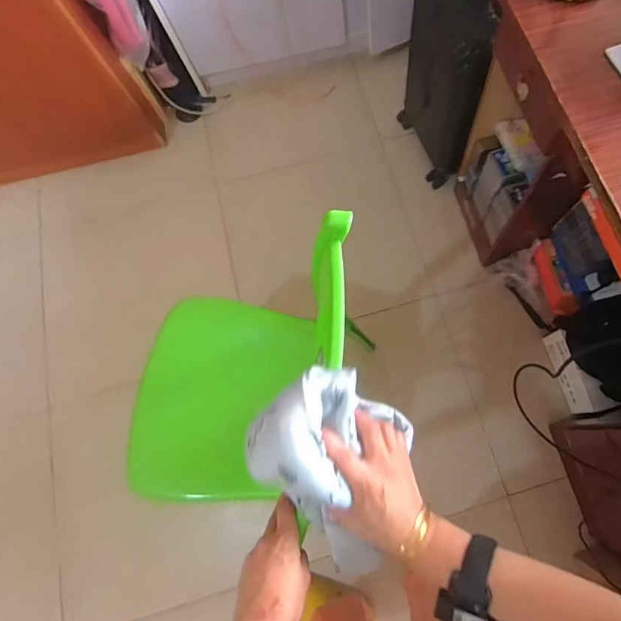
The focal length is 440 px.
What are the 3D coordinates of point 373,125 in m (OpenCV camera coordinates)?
(0.240, -0.677, 1.539)

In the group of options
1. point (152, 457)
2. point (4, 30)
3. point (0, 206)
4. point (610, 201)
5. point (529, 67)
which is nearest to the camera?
point (610, 201)

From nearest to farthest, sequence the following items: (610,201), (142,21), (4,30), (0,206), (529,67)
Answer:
(610,201), (529,67), (4,30), (142,21), (0,206)

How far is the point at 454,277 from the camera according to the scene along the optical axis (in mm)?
1332

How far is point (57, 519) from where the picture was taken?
4.482 ft

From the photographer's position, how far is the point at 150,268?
1543mm

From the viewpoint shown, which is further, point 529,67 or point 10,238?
point 10,238

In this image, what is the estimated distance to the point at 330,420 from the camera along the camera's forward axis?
1.361 feet

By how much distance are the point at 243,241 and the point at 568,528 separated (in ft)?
4.256

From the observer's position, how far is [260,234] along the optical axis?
1.518 m

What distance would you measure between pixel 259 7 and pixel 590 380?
148.4cm

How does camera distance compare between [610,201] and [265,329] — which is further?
[265,329]

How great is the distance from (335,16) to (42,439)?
1.620 meters

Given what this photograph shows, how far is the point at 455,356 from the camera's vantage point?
4.269 feet

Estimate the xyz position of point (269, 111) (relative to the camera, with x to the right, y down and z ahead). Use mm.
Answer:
(-142, -761, 1662)

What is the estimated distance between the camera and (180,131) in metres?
1.683

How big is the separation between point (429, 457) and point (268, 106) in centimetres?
137.2

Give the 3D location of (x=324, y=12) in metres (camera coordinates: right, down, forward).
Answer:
(0.056, -1.007, 1.421)

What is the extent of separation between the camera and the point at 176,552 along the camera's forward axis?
1.282 meters

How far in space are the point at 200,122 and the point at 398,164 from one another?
756mm

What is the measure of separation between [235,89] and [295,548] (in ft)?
5.382

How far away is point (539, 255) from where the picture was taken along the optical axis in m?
1.216
